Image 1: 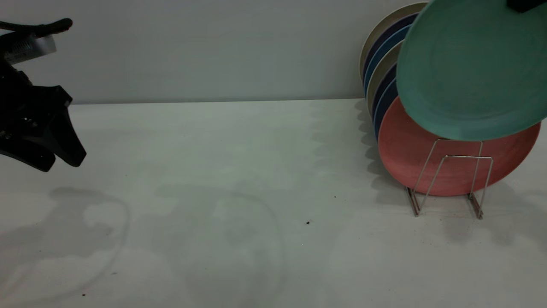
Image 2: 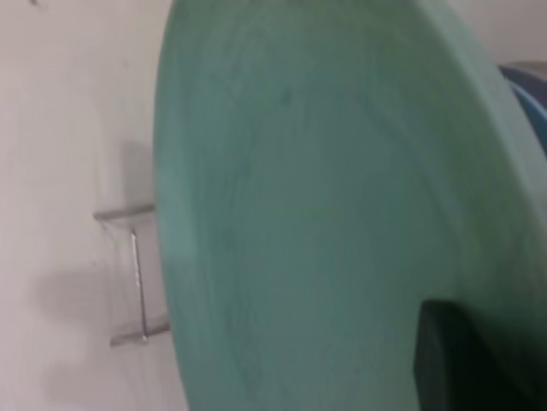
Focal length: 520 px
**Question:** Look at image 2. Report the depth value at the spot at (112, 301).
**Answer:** 14.1in

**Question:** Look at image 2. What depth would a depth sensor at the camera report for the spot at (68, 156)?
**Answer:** 14.0in

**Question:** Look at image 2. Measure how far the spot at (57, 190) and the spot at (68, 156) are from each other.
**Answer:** 1.0in

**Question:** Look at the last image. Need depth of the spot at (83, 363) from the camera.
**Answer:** 13.6in

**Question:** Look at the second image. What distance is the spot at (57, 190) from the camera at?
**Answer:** 13.8in

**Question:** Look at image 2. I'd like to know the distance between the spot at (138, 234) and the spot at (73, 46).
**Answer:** 5.4in

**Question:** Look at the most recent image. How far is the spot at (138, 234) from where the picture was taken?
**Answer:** 14.5in

